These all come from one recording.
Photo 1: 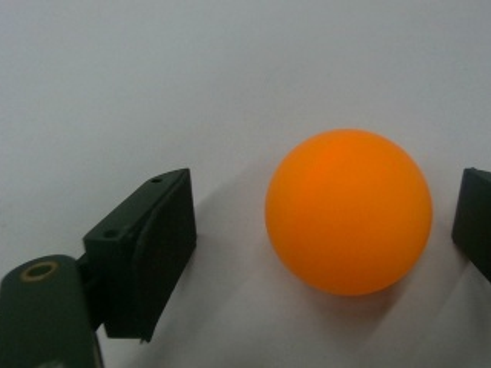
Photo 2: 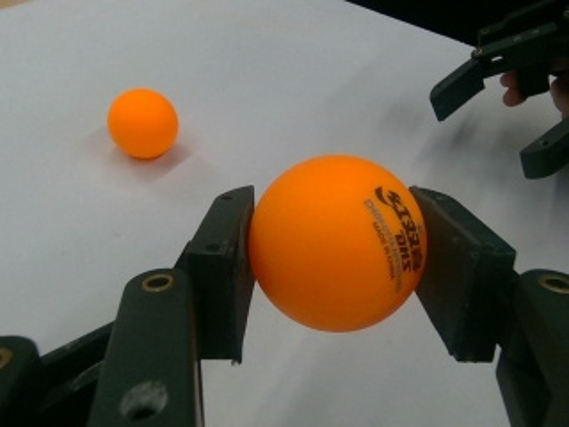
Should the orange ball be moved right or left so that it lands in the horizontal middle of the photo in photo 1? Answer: Left.
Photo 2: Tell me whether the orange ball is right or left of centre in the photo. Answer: Left.
